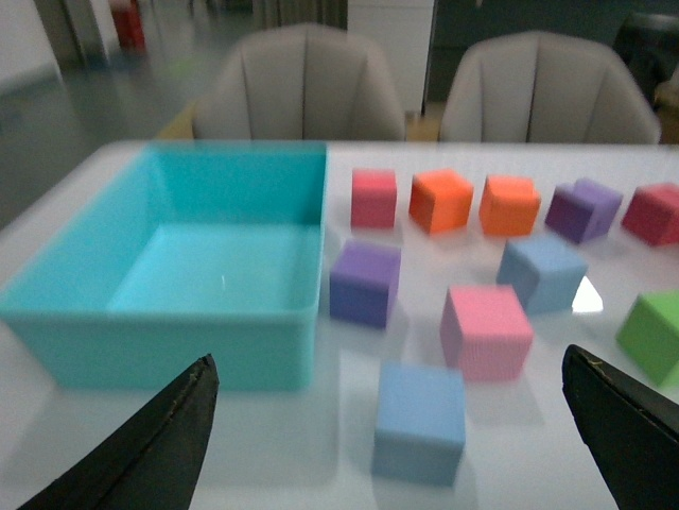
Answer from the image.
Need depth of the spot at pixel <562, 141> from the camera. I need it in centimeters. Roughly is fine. 100
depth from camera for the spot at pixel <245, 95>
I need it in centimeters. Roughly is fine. 99
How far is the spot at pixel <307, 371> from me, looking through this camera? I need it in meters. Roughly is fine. 0.35
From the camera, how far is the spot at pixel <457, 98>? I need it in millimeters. 934
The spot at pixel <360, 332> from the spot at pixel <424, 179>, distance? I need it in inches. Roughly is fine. 10
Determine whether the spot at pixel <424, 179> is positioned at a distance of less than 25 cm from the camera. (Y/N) N
